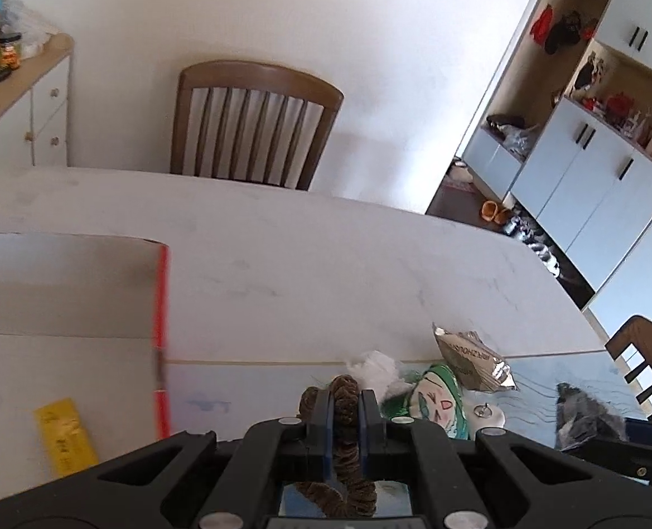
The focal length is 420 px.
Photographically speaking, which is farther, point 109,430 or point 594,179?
point 594,179

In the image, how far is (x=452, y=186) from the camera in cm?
287.1

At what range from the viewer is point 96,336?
0.320 meters

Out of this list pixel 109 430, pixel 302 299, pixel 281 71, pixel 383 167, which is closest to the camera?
pixel 109 430

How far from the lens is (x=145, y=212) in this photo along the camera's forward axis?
469mm

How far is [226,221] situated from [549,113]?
2862 mm

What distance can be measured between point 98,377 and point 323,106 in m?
0.969

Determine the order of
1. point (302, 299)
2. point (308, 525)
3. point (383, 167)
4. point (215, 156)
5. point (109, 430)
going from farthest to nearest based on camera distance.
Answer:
point (383, 167) → point (215, 156) → point (302, 299) → point (109, 430) → point (308, 525)

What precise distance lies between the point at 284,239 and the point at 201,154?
73.8 centimetres

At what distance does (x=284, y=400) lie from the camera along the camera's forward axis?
0.340 metres

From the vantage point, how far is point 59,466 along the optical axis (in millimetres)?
205

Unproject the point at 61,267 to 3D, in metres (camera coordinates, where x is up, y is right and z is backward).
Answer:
(0.002, -0.199, -0.268)

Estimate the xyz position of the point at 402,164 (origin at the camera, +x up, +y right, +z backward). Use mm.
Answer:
(354, 264, -1419)

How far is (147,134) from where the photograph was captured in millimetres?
1102

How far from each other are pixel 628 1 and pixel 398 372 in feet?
8.847

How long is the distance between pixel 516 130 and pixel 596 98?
2.184ft

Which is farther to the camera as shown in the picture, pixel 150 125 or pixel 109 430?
pixel 150 125

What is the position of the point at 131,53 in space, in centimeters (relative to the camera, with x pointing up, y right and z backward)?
(57.4, -52.2, -93.0)

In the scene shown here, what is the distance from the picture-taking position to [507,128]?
107.90 inches

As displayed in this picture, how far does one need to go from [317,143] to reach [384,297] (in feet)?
2.582

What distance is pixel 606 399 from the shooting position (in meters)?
0.465

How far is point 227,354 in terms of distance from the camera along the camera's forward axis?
35.8 cm

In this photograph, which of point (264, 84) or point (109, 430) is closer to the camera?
point (109, 430)
